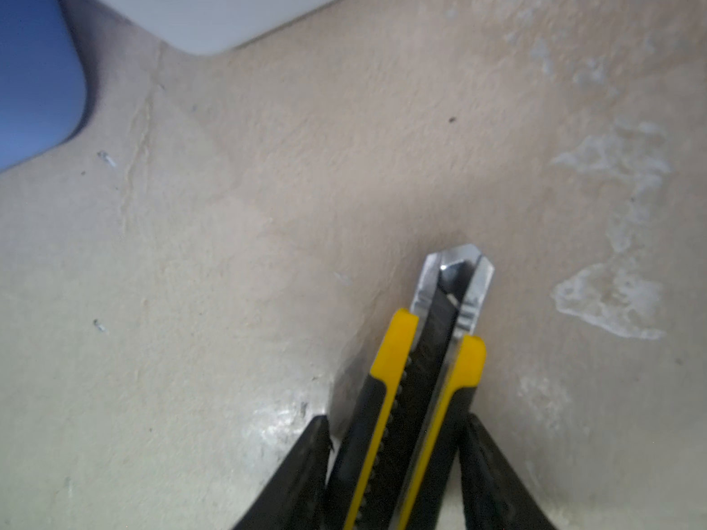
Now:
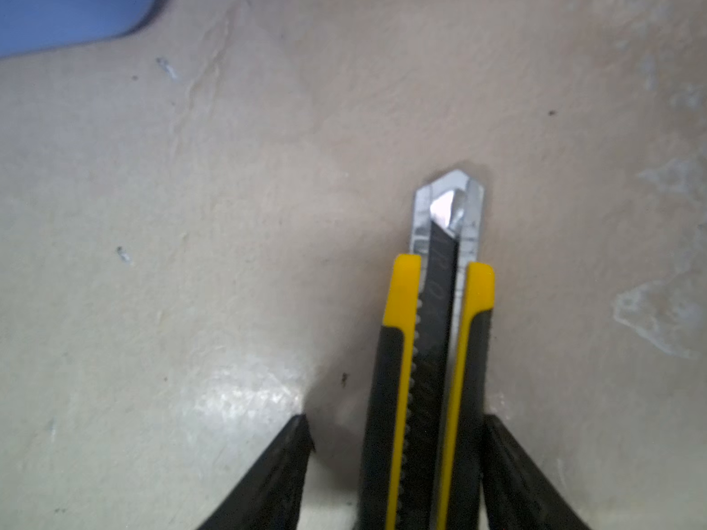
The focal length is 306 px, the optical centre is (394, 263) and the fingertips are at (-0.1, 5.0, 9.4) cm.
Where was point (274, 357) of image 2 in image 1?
[238, 397]
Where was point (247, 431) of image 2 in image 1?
[226, 468]
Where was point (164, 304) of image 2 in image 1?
[139, 363]
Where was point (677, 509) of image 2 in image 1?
[670, 500]
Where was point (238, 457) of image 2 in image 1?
[223, 493]
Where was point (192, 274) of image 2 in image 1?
[157, 333]
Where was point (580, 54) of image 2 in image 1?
[469, 56]
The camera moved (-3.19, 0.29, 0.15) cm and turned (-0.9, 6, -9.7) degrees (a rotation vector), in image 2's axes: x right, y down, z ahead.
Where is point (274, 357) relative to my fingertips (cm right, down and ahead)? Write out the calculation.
Match in image 1: (238, 397)
Lens distortion: small
Corrected for the turn = (238, 397) rotated by (0.9, -6, 9.7) degrees = (175, 367)
Shift in x = 175 − 274 = -99 px
Pixels from centre = 175 − 394 = -219 px
Depth = (focal length × move right − pixels from centre × move ahead) ÷ shift = (306 × (-3.19) − (-219) × 0.15) ÷ (-99) = (-976.14 − (-32.85)) ÷ (-99) = -943.29 ÷ (-99) = 9.5 cm
Right of the camera ≈ -3.8 cm
Down from the camera ≈ 2.7 cm
From the fingertips = (right, down, depth) − fingertips = (-3.8, 2.7, 9.5) − (-0.1, 5.0, 9.4) = (-3.7, -2.3, 0.1) cm
If I closed now, would that point be between the fingertips? no
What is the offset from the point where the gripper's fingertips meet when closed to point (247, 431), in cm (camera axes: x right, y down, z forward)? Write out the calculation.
Match in image 1: (226, 468)
Lens distortion: small
Corrected for the turn = (226, 468) rotated by (0.9, -6, 9.7) degrees = (149, 440)
Shift in x = 149 − 247 = -98 px
Pixels from centre = 149 − 394 = -245 px
Depth = (focal length × move right − pixels from centre × move ahead) ÷ shift = (306 × (-3.19) − (-245) × 0.15) ÷ (-98) = (-976.14 − (-36.75)) ÷ (-98) = -939.39 ÷ (-98) = 9.6 cm
Right of the camera ≈ -4.6 cm
Down from the camera ≈ 4.9 cm
From the fingertips = (right, down, depth) − fingertips = (-4.6, 4.9, 9.6) − (-0.1, 5.0, 9.4) = (-4.5, -0.1, 0.2) cm
If I closed now, would that point be between the fingertips? maybe
